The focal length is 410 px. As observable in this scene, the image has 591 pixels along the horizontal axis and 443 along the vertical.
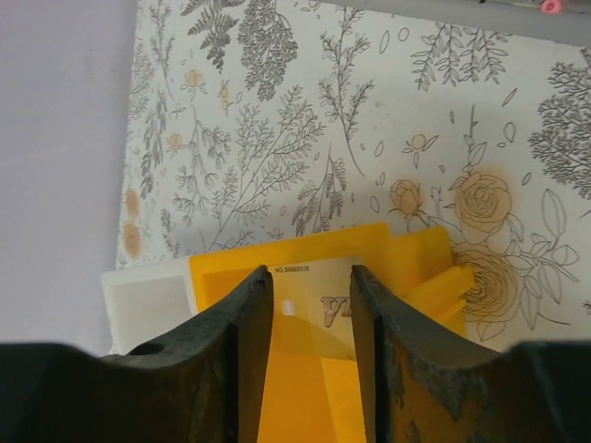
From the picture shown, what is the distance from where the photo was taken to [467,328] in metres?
0.200

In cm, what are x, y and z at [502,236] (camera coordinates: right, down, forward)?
(9.6, 0.7, 18.4)

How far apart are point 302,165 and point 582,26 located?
159mm

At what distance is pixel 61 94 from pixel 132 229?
5.59 inches

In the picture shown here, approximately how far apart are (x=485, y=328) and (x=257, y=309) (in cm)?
13.6

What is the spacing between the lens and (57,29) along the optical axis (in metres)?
0.341

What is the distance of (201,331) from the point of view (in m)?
0.087

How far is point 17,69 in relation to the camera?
33.3 centimetres

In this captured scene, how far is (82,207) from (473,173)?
37.9 centimetres

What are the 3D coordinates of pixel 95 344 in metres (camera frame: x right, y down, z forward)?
(-0.244, 0.151, 0.505)

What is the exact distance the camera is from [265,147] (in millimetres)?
284

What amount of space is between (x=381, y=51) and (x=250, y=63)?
105mm

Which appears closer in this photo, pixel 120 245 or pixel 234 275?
pixel 234 275

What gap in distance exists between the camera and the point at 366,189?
9.13 inches

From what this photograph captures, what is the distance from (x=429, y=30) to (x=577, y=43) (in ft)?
0.215

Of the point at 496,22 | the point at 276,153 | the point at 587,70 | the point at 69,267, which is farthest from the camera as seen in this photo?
the point at 69,267

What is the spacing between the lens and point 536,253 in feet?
0.575

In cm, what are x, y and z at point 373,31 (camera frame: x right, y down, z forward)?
(4.2, -10.3, 21.8)

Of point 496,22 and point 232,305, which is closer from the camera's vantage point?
point 232,305

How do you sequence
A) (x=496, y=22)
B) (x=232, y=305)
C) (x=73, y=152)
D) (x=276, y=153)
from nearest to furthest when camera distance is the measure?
(x=232, y=305) < (x=496, y=22) < (x=276, y=153) < (x=73, y=152)

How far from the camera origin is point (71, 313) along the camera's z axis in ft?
1.516

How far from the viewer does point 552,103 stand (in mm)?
165

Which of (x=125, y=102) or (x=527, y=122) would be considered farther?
(x=125, y=102)
